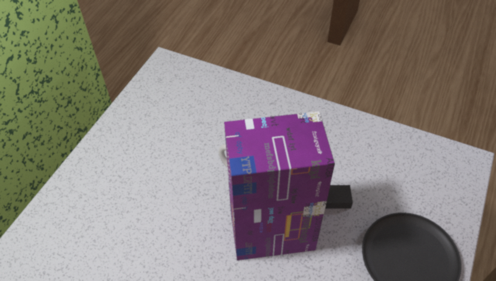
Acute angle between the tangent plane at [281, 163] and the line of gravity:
90°
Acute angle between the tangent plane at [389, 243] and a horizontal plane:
0°
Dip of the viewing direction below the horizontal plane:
52°
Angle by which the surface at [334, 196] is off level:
0°
